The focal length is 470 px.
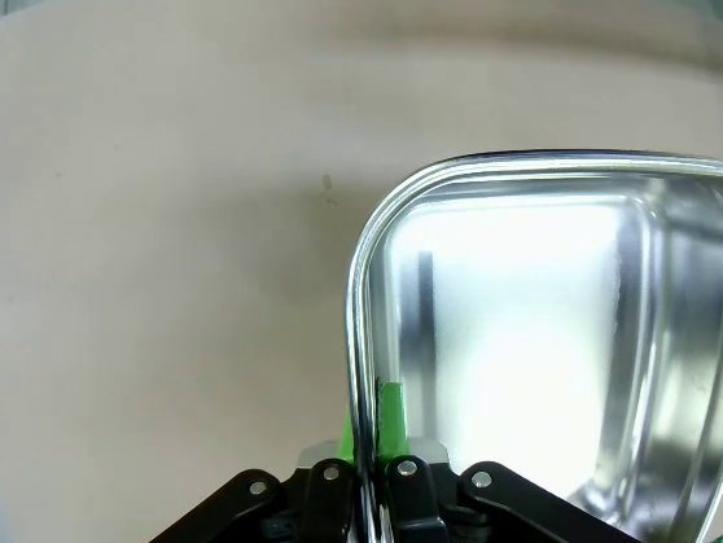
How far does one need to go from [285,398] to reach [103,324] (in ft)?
0.45

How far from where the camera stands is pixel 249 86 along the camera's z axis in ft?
0.95

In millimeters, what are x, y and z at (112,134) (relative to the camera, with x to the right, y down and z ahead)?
(-169, -94, 279)

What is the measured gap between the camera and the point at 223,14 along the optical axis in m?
0.28

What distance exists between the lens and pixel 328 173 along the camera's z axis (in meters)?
0.30

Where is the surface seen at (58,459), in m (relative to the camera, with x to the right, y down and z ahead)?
(-0.233, 0.144, 0.289)

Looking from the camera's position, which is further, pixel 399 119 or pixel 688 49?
pixel 688 49

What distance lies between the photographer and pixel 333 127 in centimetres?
29.8

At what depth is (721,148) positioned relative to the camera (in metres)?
0.34

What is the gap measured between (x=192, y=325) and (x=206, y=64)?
17.6cm

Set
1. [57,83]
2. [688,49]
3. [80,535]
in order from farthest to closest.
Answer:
[688,49] > [80,535] > [57,83]

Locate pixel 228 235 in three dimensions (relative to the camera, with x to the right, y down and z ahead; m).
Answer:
(-0.086, -0.023, 0.295)

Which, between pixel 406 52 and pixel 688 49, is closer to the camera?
pixel 406 52

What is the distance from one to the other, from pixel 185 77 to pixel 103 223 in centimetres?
11.3

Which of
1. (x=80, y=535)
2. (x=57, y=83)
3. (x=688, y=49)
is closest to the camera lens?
(x=57, y=83)

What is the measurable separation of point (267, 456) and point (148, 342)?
11.4 cm

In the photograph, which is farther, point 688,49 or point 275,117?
point 688,49

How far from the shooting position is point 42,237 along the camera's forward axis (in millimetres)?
278

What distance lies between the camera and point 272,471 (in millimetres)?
310

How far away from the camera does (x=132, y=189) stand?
0.28 metres

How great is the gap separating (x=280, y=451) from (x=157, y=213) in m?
0.18

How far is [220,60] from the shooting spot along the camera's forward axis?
0.935 feet

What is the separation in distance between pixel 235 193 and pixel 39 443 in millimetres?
248
